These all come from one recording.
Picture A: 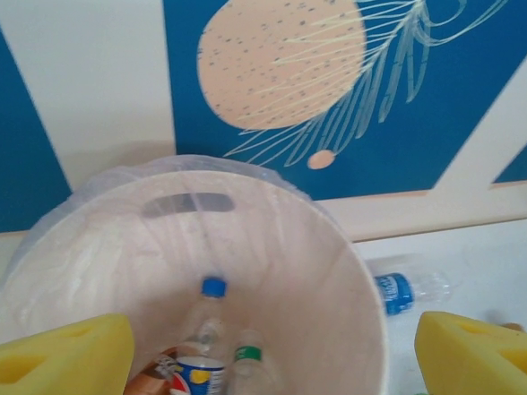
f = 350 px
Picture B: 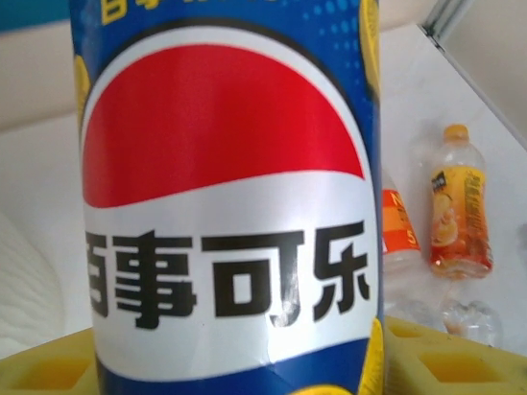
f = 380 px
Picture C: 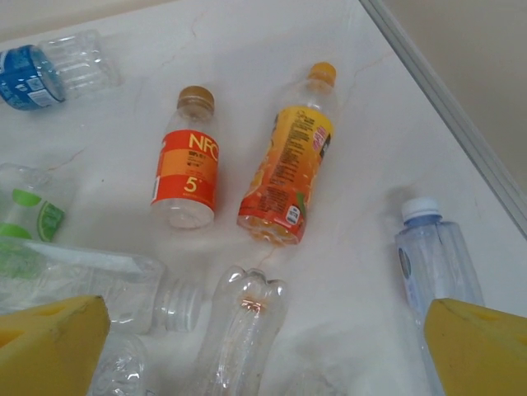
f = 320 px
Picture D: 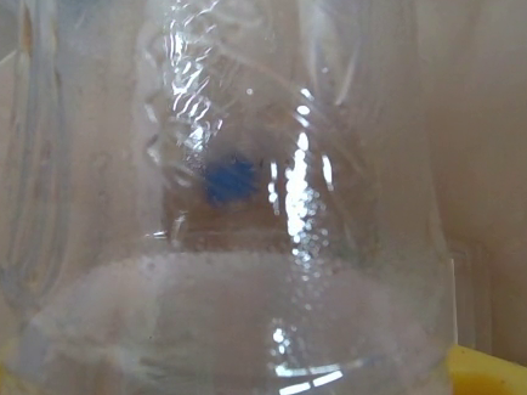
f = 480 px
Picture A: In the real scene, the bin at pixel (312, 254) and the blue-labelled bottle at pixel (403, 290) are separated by 11.4 inches, point to point.
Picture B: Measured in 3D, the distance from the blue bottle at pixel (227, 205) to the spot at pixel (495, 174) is 23.4 inches.
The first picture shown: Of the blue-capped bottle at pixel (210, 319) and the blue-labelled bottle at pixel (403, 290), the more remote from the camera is the blue-labelled bottle.
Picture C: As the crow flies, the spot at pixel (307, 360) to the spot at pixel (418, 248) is 5.4 inches.
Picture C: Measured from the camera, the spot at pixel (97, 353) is 3.6 inches away.
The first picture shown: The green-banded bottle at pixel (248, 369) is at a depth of 18.4 inches.
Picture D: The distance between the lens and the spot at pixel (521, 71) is 6.0 inches.
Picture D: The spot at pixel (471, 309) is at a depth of 8.9 inches.
